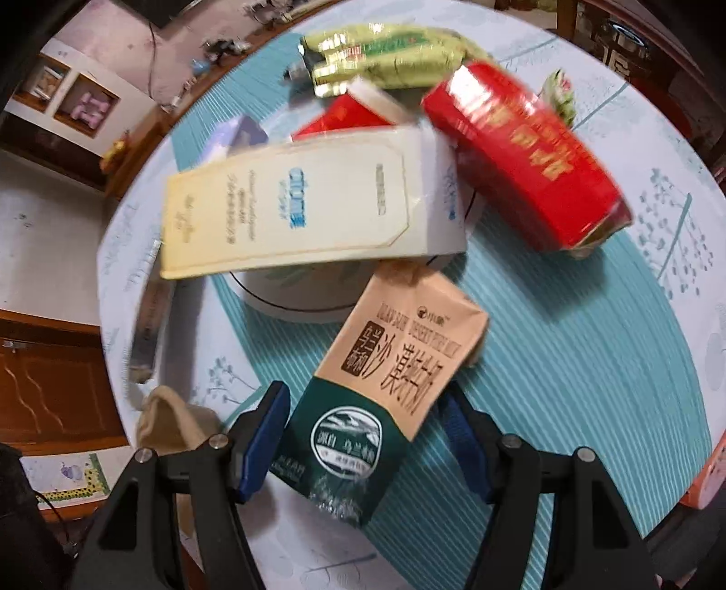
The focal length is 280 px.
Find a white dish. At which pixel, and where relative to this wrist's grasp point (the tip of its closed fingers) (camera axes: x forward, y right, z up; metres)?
(296, 295), offset (0.026, -0.040, 0.046)

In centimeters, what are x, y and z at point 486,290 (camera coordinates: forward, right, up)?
(12.3, 5.8, 1.1)

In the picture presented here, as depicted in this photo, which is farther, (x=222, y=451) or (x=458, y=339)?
(x=458, y=339)

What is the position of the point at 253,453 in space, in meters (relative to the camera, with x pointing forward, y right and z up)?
(0.070, -0.033, -0.042)

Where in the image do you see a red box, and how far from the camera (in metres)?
[522, 168], 0.078 metres

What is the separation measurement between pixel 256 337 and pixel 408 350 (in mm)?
102

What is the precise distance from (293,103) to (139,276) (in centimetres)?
23.3

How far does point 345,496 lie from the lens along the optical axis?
0.10 metres

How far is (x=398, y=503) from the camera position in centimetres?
12.2

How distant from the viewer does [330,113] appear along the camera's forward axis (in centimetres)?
11.7

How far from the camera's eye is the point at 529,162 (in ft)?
0.25

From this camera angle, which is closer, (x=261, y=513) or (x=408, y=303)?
(x=408, y=303)

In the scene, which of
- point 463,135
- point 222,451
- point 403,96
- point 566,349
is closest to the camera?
point 222,451

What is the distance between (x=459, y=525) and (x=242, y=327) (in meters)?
0.17

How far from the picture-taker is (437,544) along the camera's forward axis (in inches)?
4.35

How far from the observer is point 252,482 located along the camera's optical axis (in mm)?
63

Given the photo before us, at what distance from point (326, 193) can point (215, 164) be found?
0.05 m

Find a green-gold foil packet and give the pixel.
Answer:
(389, 54)

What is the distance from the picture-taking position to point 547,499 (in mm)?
96

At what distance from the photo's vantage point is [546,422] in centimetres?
10.5
